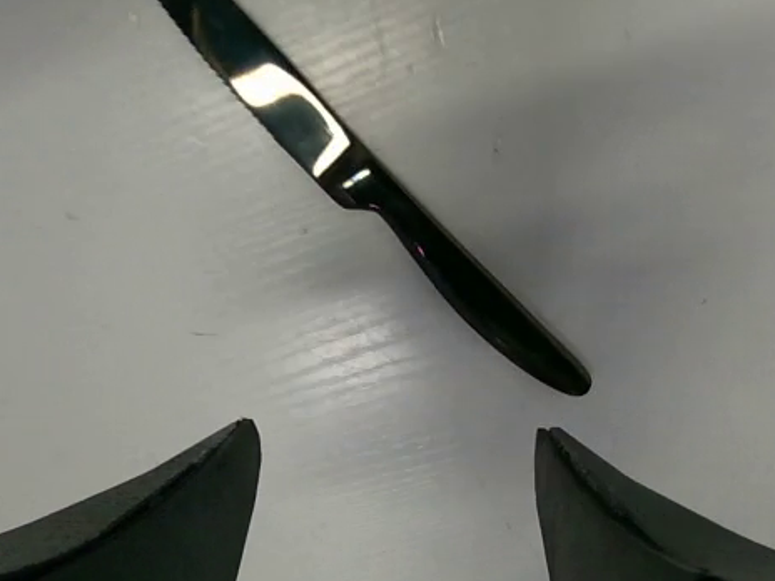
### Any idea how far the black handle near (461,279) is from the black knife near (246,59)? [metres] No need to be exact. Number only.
0.10

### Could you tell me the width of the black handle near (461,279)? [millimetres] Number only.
16

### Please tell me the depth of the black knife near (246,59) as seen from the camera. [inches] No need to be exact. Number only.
8

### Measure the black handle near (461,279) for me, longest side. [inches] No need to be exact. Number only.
4

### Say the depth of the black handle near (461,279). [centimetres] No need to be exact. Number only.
22

